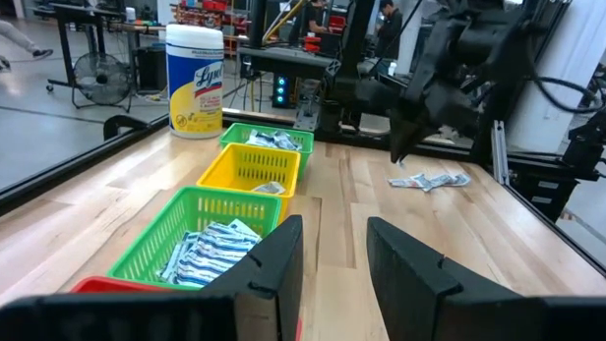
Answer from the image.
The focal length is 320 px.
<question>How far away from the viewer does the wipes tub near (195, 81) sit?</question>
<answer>In camera coordinates, the wipes tub near (195, 81) has a depth of 624 millimeters.</answer>
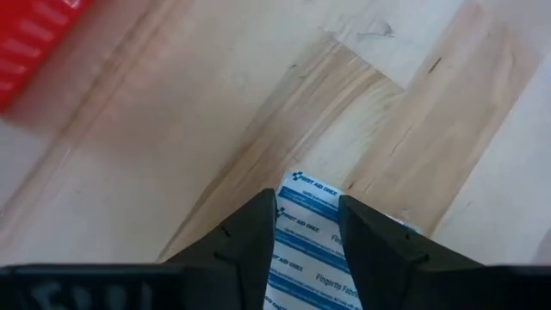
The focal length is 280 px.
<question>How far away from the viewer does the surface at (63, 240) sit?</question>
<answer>In camera coordinates, the surface at (63, 240) has a depth of 79 millimeters.</answer>
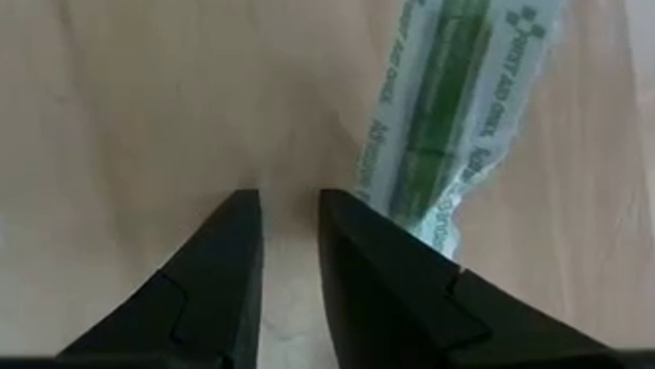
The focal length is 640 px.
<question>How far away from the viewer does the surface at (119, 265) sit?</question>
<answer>In camera coordinates, the surface at (119, 265) has a depth of 106 millimeters.</answer>
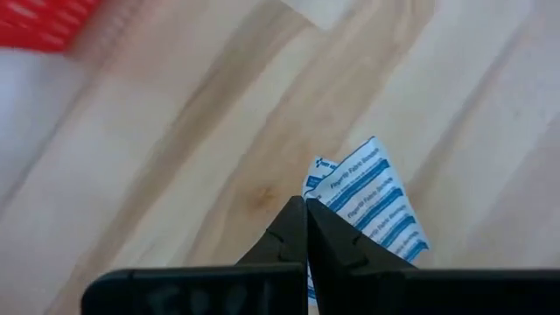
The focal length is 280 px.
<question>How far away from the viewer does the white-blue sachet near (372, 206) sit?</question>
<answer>In camera coordinates, the white-blue sachet near (372, 206) has a depth of 161 millimeters.</answer>
